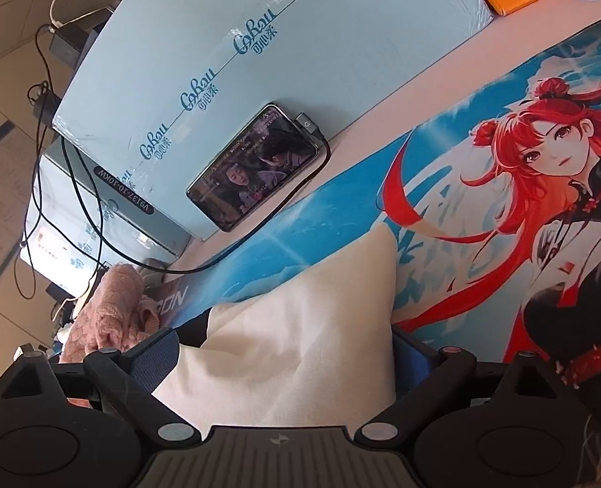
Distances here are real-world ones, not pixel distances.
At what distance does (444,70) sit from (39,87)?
0.604 meters

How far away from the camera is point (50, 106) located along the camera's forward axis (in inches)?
17.26

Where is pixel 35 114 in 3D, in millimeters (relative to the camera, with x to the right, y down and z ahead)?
(-454, -230, 441)

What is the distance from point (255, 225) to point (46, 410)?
12.82 inches

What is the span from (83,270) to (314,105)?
1.932 feet

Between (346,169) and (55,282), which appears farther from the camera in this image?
(55,282)

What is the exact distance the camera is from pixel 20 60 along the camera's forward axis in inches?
76.13

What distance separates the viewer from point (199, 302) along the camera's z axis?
347 mm

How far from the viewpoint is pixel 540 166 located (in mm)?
145

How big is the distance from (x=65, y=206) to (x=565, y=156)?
61.8 centimetres

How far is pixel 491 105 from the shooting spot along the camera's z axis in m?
0.200

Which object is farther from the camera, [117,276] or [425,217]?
[117,276]

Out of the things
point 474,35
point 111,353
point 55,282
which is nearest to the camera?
point 111,353

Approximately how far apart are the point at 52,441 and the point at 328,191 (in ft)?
0.894

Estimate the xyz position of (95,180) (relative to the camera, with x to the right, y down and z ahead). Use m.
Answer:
(-0.299, -0.094, 0.439)

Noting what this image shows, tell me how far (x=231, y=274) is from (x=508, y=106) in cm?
27.9

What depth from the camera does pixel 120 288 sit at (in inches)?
14.62

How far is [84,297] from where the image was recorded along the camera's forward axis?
0.583 m

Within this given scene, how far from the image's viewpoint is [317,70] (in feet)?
1.022

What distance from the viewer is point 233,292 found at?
0.306m

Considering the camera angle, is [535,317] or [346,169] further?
[346,169]

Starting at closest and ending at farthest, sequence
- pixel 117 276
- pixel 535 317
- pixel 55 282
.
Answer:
pixel 535 317 < pixel 117 276 < pixel 55 282

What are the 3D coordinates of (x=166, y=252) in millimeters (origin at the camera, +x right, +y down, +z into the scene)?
(-206, 13, 508)
